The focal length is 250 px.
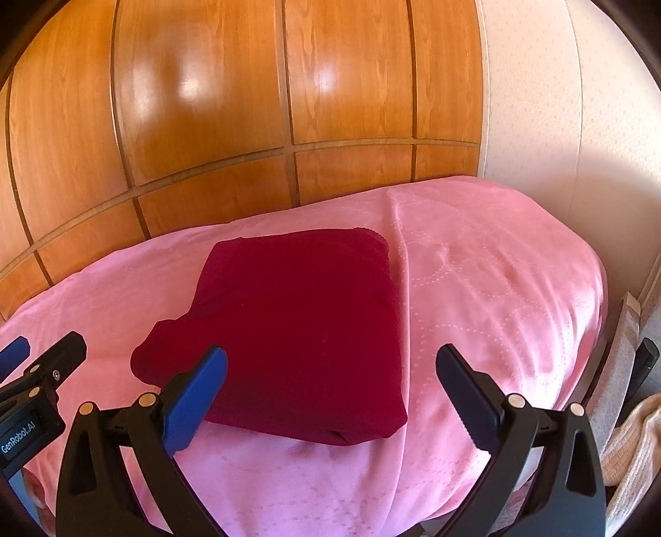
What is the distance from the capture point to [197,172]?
46.9 centimetres

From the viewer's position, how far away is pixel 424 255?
34.2cm

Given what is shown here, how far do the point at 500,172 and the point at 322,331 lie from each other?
2.857 ft

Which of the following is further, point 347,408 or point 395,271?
point 395,271

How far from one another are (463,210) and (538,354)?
1.160 ft

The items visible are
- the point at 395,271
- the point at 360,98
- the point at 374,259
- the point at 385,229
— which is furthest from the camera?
the point at 360,98

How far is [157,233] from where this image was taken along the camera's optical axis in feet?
1.617

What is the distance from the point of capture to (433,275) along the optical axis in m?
0.309

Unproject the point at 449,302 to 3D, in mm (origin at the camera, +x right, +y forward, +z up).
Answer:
(139, 270, -35)

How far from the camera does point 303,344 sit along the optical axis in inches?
6.40

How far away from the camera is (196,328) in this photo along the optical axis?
0.173m

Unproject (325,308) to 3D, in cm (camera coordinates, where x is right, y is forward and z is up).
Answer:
(-0.3, 18.9, -2.7)

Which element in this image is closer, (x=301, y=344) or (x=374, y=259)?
(x=301, y=344)

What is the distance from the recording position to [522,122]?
21.61 inches

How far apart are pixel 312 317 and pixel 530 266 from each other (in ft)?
1.127

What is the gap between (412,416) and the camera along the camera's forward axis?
17.5 centimetres

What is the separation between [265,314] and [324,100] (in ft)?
1.698

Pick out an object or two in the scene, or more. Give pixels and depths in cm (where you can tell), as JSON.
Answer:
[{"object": "cream knitted fabric", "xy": [632, 438]}, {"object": "pale wall", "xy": [558, 124]}, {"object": "garment", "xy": [306, 322], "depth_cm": 17.7}, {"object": "bedcover", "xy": [496, 269], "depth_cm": 30.5}]
